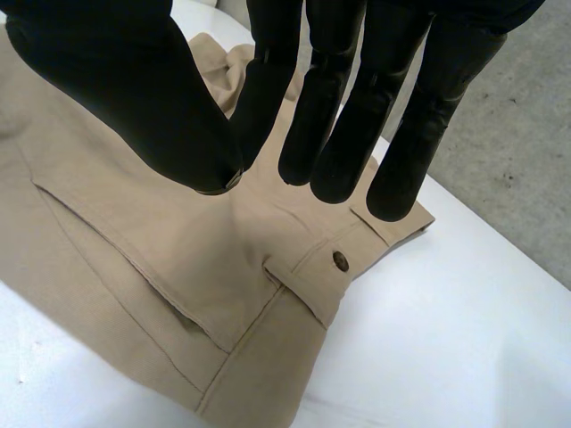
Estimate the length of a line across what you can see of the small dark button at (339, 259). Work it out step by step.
True size: about 2.1 cm
Opposite edges: (335, 250), (345, 271)
Apparent size = sqrt((345 - 335)^2 + (271 - 250)^2) = 23 px
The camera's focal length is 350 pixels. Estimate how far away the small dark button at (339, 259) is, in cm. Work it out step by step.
Distance = focal length * true size / apparent size = 350 * 2.1 / 23 = 32.0 cm
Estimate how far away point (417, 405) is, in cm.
23.9
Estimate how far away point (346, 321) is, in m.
0.267
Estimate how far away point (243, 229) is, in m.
0.285
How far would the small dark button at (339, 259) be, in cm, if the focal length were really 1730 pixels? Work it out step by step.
Distance = focal length * true size / apparent size = 1730 * 2.1 / 23 = 158.0 cm
